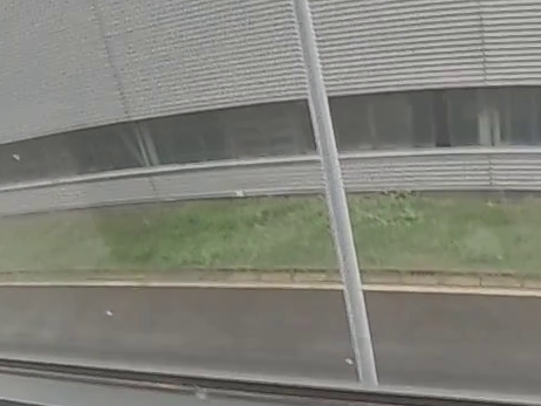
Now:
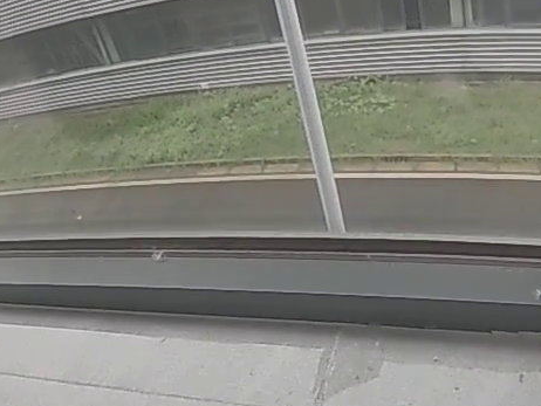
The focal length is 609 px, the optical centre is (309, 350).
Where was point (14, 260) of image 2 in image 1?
[61, 382]
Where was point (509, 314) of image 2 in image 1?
out of view
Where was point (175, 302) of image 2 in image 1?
out of view
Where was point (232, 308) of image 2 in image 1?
out of view
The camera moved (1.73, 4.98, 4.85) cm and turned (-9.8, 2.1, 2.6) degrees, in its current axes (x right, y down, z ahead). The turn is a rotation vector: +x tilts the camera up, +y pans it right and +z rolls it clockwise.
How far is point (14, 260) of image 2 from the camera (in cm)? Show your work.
In image 1: (61, 382)
Lens distortion: too large to triangulate
Estimated depth ≈ 87.8 cm
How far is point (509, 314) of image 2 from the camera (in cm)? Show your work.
In image 1: out of view, so can't triangulate
Estimated depth ≈ 62.5 cm
